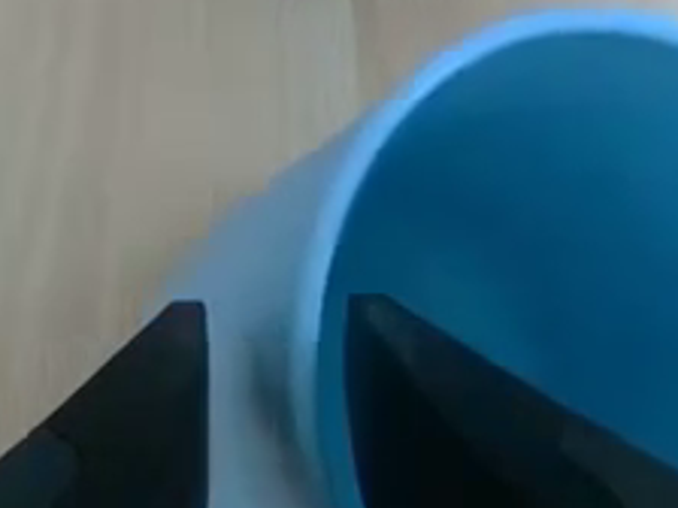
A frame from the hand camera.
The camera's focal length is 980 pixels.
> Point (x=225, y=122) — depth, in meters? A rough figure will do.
0.20 meters
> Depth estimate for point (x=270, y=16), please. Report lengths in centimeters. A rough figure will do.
21 centimeters
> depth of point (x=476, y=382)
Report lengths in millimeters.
86 millimeters
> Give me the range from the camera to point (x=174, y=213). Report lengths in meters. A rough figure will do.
0.19 meters
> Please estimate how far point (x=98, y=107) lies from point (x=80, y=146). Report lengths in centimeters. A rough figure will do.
1 centimeter
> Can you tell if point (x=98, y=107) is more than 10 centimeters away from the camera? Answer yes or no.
yes
